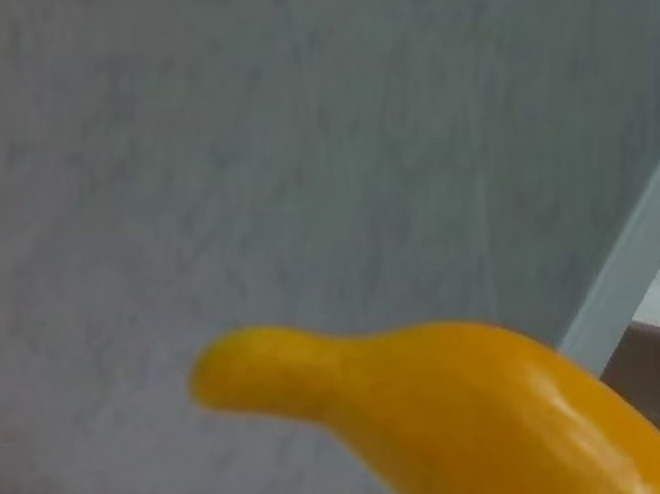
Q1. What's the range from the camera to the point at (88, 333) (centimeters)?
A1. about 66.3 cm

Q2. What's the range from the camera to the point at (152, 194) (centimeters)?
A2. about 63.8 cm

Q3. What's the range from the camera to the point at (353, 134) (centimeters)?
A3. about 69.4 cm

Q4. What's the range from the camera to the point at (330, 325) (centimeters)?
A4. about 76.6 cm

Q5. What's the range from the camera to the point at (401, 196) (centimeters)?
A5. about 74.3 cm

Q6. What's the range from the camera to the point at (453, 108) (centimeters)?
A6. about 72.9 cm

